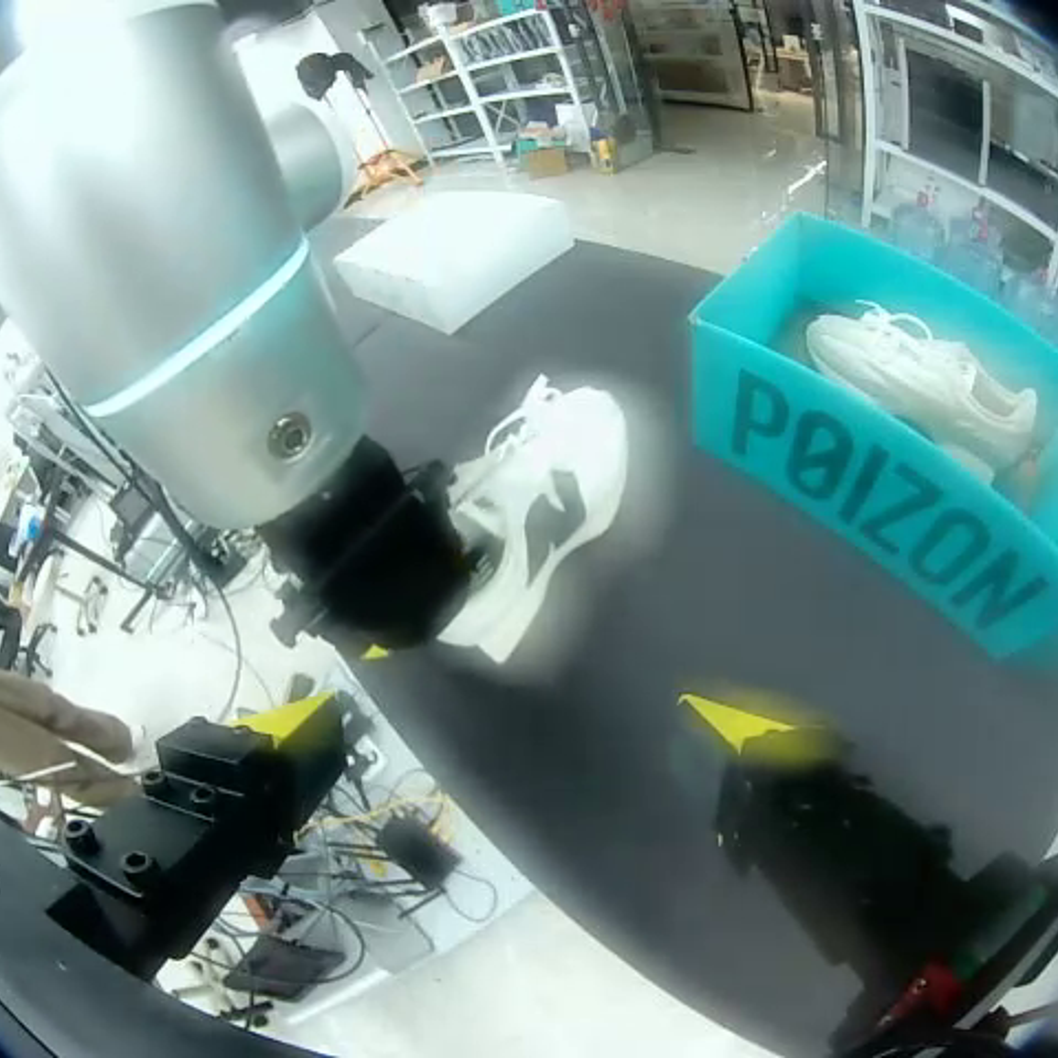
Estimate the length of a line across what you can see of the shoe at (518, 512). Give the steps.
Real size ≈ 12.4 cm
Opposite edges: (461, 468), (571, 553)
Apparent size = sqrt((571 - 461)^2 + (553 - 468)^2) = 139 px
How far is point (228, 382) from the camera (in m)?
0.107
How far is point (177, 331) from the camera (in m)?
0.087
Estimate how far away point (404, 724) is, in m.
0.402
